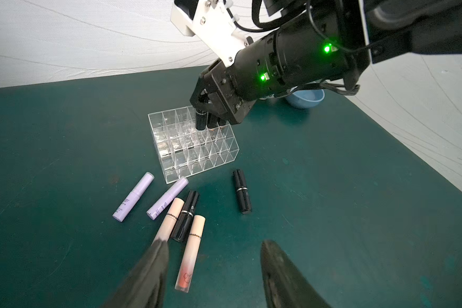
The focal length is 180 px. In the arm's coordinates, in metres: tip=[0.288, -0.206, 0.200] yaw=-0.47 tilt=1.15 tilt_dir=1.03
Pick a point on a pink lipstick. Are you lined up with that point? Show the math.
Pink lipstick: at (190, 251)
Going straight down, the gripper lands at: (193, 282)
Offset right in the image ≈ -0.007 m
Offset up in the image ≈ 0.032 m
Image right, in the arm's axes = (cos(yaw), sin(yaw)) = (cos(-0.47), sin(-0.47)) = (0.892, -0.453)
Image up, in the arm's axes = (-sin(yaw), cos(yaw)) = (0.453, 0.892)
Move = offset right * image right + offset up * image up = -0.007 * (0.892, -0.453) + 0.032 * (0.453, 0.892) = (0.008, 0.032) m
Target = tip + move = (0.288, -0.206) + (0.008, 0.032) = (0.296, -0.174) m
Distance to move = sqrt(0.008^2 + 0.032^2) = 0.033 m
Lined up (within 0.02 m)? 0.033 >= 0.02, so no
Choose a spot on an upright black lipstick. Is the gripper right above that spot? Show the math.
Upright black lipstick: at (202, 120)
Going straight down, the gripper lands at: (193, 282)
Offset right in the image ≈ -0.007 m, after correcting for the viewing angle (in raw pixels, the point is right of the landing spot)
Offset up in the image ≈ 0.186 m
Image right, in the arm's axes = (cos(yaw), sin(yaw)) = (cos(-0.47), sin(-0.47)) = (0.892, -0.453)
Image up, in the arm's axes = (-sin(yaw), cos(yaw)) = (0.453, 0.892)
Move = offset right * image right + offset up * image up = -0.007 * (0.892, -0.453) + 0.186 * (0.453, 0.892) = (0.078, 0.169) m
Target = tip + move = (0.288, -0.206) + (0.078, 0.169) = (0.366, -0.037) m
Distance to move = sqrt(0.078^2 + 0.169^2) = 0.186 m
Lined up (within 0.02 m)? 0.186 >= 0.02, so no
